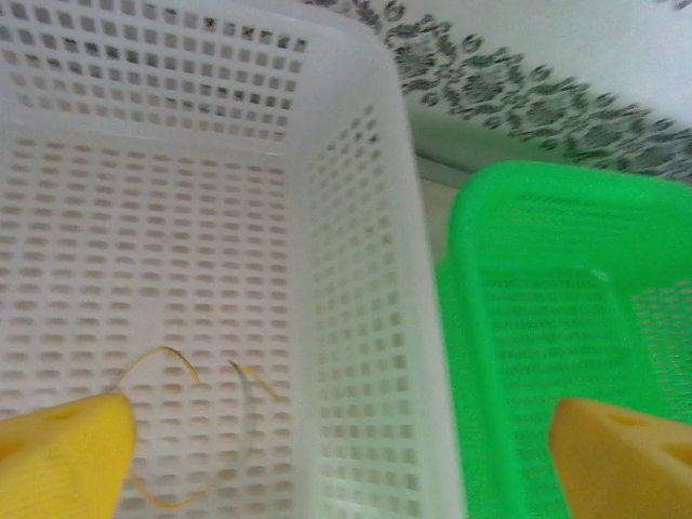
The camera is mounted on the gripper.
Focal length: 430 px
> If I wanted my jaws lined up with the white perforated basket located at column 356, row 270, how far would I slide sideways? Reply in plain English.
My estimate is 0.8 cm to the right.
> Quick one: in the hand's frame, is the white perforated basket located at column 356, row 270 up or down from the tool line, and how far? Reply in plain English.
It's 3.6 cm down.
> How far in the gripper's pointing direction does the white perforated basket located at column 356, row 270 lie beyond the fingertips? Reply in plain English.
Something like 14.3 cm.
